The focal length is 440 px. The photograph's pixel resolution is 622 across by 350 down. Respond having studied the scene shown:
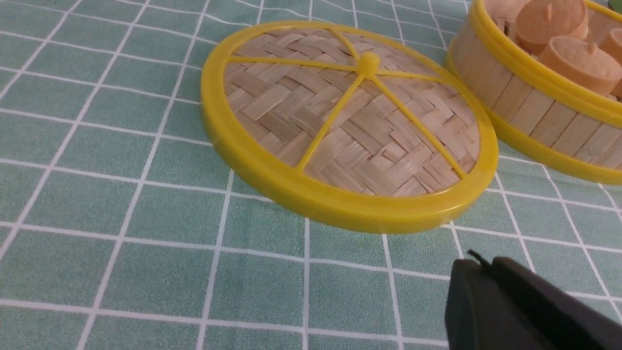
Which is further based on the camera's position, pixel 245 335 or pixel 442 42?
pixel 442 42

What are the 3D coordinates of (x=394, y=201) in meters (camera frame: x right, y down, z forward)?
(0.047, 0.012, 0.255)

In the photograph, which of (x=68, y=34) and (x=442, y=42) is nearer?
(x=68, y=34)

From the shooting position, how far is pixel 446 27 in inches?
18.99

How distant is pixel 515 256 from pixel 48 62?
12.90 inches

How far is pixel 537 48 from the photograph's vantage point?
0.415m

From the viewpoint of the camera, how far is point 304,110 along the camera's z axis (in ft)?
0.919

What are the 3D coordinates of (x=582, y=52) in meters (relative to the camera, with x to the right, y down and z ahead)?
(0.210, -0.100, 0.343)

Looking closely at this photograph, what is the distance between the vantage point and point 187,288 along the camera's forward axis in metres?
0.207

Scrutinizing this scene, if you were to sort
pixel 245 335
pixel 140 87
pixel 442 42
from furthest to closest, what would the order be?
1. pixel 442 42
2. pixel 140 87
3. pixel 245 335

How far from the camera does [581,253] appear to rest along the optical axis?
0.289 meters

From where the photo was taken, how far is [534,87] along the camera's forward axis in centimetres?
32.4

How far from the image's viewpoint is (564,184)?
0.335 meters

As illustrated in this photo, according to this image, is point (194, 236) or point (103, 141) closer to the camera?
point (194, 236)

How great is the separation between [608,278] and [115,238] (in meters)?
0.292

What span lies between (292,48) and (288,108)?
6.8cm

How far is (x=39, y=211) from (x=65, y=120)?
0.070 m

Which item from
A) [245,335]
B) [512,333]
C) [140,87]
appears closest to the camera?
[512,333]

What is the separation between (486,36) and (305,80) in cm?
15.8

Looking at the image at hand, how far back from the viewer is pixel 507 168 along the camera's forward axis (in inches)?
13.10

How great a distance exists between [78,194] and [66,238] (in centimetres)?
2.8

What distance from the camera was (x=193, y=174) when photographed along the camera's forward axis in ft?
0.840

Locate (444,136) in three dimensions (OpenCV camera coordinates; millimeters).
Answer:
(90, -30, 301)
